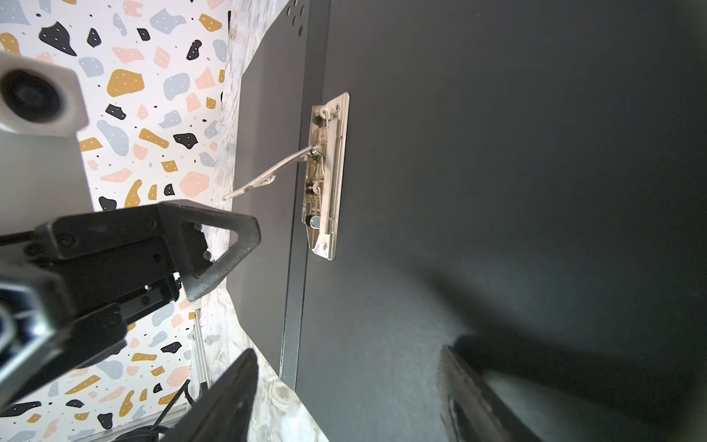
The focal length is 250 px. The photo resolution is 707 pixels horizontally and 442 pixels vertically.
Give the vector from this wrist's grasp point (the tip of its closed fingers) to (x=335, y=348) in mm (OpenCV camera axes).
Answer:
(-7, 24, 58)

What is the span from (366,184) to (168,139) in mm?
570

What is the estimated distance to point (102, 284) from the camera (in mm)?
136

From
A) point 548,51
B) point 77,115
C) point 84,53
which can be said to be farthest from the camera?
point 84,53

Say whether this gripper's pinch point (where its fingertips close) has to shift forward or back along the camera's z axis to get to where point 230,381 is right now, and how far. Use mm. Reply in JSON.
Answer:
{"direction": "back", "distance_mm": 19}

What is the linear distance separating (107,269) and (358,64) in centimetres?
18.2

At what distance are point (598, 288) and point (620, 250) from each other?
0.034 feet

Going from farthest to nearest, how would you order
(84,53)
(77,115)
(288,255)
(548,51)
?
(84,53)
(288,255)
(77,115)
(548,51)

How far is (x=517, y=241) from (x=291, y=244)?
160 mm

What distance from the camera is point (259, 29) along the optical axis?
320mm

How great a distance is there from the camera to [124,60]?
1.505ft

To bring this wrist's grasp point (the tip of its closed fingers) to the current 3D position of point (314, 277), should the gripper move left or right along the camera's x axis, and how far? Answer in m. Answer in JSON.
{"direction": "left", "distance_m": 0.023}

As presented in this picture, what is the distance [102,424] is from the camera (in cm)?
60.4

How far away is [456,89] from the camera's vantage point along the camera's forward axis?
9.8cm

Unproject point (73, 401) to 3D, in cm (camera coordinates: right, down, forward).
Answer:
(-62.5, 38.8, 55.9)

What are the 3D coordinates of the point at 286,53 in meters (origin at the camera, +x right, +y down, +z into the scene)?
(-0.057, -0.142, 0.227)

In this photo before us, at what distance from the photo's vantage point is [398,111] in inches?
4.77

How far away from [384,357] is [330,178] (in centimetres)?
10.0

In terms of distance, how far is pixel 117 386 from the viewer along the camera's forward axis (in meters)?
0.60

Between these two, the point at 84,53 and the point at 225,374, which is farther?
the point at 84,53

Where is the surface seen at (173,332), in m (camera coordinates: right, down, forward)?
(-0.452, 0.275, 0.638)

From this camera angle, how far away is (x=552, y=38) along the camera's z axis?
74 millimetres

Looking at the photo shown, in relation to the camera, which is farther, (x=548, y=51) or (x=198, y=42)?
(x=198, y=42)

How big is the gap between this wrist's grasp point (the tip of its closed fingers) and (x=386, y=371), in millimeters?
36

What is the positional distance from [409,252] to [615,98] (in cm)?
7.7

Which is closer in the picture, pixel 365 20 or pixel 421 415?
pixel 421 415

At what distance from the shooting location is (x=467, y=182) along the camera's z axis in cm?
9.2
